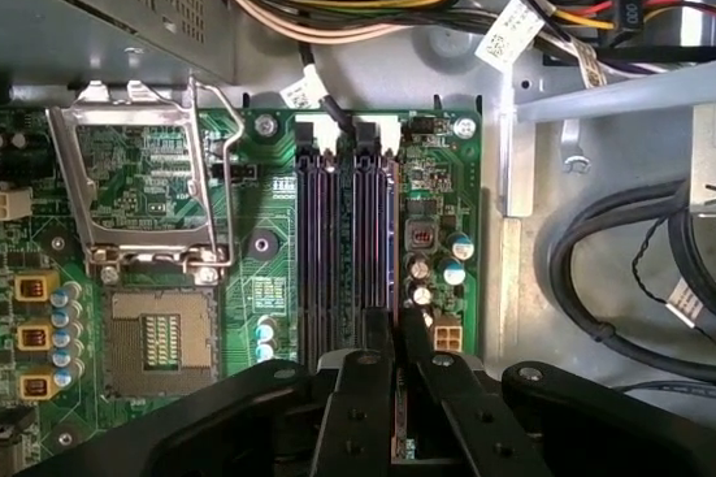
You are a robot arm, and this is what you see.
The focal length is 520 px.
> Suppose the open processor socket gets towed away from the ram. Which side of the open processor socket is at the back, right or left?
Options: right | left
right
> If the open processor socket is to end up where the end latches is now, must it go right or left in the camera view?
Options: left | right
right
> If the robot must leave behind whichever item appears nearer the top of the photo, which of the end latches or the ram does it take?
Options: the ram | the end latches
the ram
